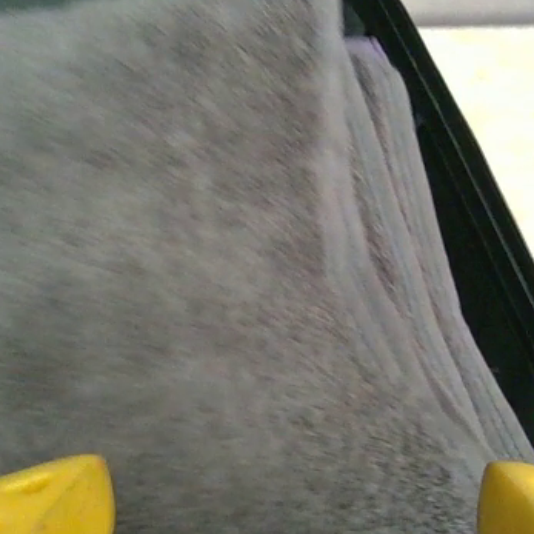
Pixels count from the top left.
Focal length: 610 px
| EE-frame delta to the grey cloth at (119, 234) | left by 49 mm, then up by 7 mm, then forward by 85 mm |
